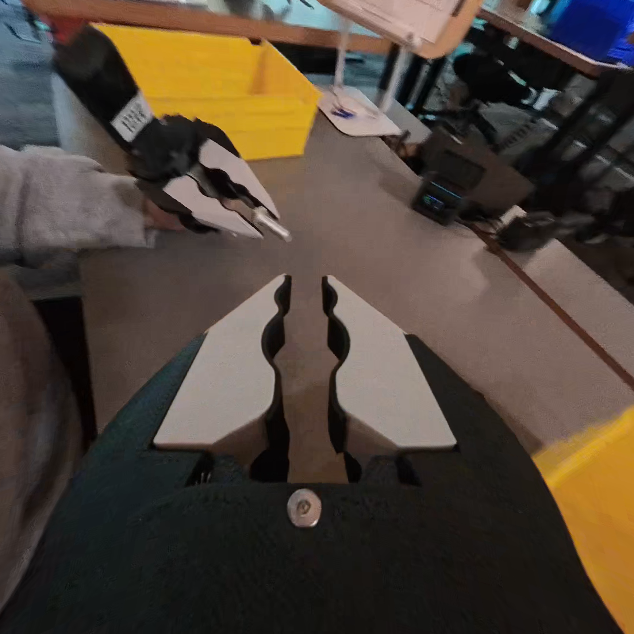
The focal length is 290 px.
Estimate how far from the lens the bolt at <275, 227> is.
Around 23 cm.
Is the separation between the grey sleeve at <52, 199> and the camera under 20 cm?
No.
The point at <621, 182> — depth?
Around 260 cm.
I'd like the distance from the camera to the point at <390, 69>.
Around 78 cm.
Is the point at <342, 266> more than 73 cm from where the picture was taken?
No.
